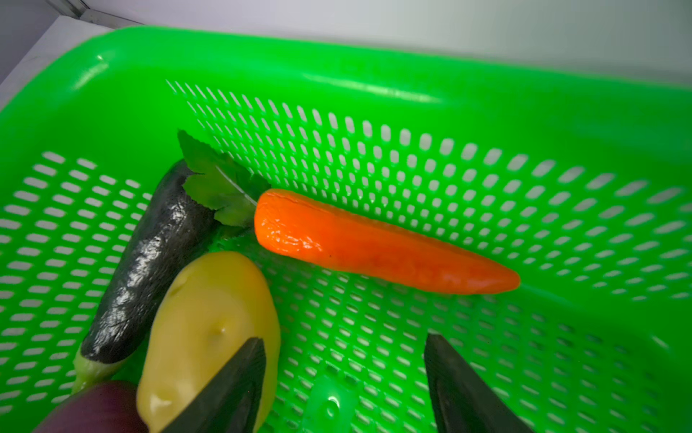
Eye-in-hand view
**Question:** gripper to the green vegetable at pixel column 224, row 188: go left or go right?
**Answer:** Left

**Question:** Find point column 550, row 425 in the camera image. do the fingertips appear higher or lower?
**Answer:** Higher

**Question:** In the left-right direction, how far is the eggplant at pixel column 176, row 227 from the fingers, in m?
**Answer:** Left 0.101 m

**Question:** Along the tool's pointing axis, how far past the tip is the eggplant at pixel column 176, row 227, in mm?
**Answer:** 70 mm

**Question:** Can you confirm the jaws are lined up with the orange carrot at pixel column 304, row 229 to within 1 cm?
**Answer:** No

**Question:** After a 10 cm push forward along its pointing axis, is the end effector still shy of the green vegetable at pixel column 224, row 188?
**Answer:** No

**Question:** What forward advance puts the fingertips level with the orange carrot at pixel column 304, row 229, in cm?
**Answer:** 5.5 cm

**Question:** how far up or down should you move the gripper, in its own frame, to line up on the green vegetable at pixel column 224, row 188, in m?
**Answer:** Up 0.031 m

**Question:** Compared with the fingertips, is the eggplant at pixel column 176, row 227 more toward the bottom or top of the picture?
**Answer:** Top

